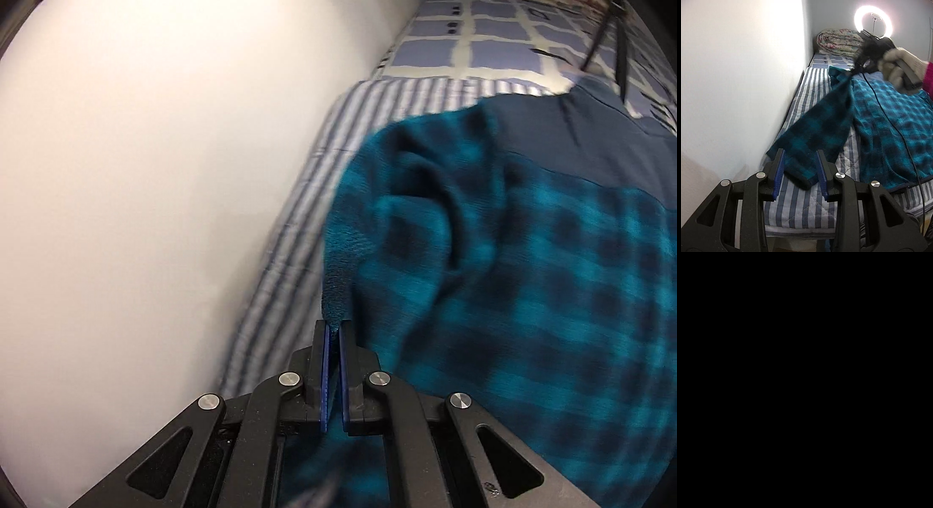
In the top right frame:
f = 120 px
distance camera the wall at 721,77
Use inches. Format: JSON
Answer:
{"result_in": 4}
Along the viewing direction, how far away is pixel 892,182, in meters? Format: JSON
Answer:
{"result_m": 0.18}
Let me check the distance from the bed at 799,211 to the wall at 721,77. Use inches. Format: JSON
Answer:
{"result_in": 9}
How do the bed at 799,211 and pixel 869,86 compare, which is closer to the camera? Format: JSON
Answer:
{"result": "bed at 799,211"}
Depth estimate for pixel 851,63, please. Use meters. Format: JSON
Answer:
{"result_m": 0.82}
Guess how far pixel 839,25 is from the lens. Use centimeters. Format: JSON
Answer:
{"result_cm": 113}
